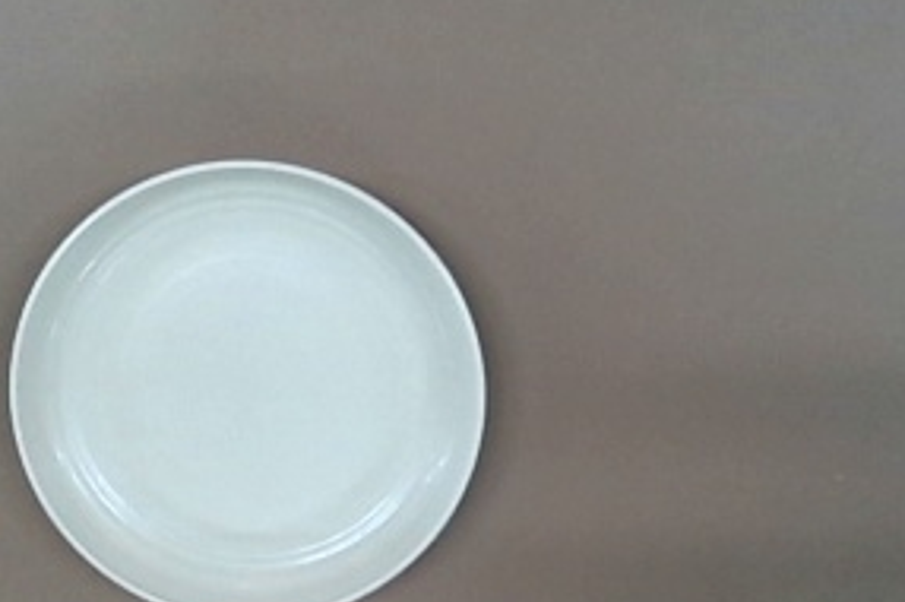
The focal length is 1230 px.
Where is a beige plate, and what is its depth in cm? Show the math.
Position in the image: (248, 394)
Opposite edges: (7, 392), (488, 392)
Size in the image = 488 - 7 = 481 px
Physical size ≈ 20.2 cm
Distance = focal length * physical size / size in the image = 1230 * 20.2 / 481 = 51.7 cm
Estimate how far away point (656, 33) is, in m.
0.499
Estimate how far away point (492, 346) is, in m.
0.529
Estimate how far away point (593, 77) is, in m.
0.504
